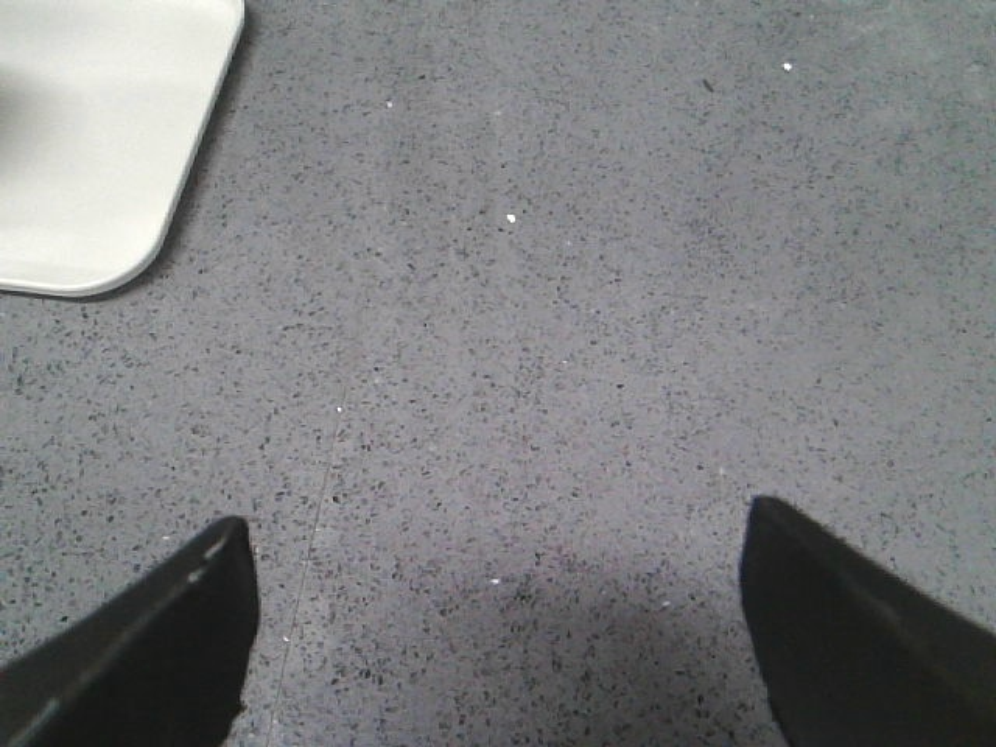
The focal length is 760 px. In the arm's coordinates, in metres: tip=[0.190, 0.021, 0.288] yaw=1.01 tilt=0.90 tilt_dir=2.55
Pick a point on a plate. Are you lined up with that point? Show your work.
Plate: pixel (94, 140)
Spot straight below the gripper: (496, 711)
Error right in the image ~ -0.196 m
Error up in the image ~ 0.259 m
Image right, in the arm's axes = (cos(yaw), sin(yaw)) = (cos(1.01), sin(1.01)) = (0.532, 0.847)
Image up, in the arm's axes = (-sin(yaw), cos(yaw)) = (-0.847, 0.532)
Move = error right * image right + error up * image up = -0.196 * (0.532, 0.847) + 0.259 * (-0.847, 0.532) = (-0.324, -0.028) m
Target = tip + move = (0.190, 0.021) + (-0.324, -0.028) = (-0.134, -0.007) m
Distance to move = sqrt((-0.324)**2 + (-0.028)**2) = 0.325 m
Lined up (within 0.02 m)? 0.325 >= 0.02, so no
